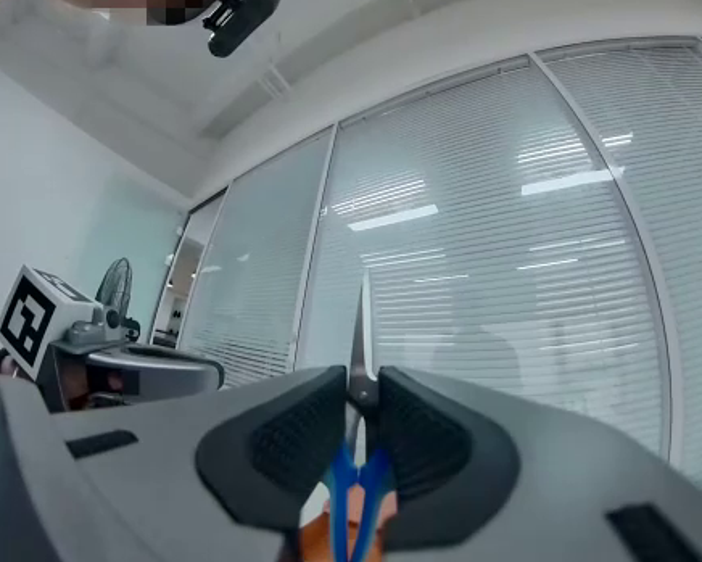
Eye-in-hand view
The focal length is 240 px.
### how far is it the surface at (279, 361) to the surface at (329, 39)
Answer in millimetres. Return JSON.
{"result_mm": 2332}

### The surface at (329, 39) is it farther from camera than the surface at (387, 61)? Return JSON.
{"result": true}

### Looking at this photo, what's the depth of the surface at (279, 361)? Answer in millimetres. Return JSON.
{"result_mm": 869}

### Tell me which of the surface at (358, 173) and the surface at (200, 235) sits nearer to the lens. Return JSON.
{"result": "surface at (358, 173)"}

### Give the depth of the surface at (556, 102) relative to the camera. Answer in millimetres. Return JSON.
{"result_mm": 553}

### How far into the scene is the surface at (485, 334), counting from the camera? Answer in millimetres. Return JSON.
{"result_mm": 567}

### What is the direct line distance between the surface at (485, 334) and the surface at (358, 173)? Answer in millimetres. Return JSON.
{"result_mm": 805}

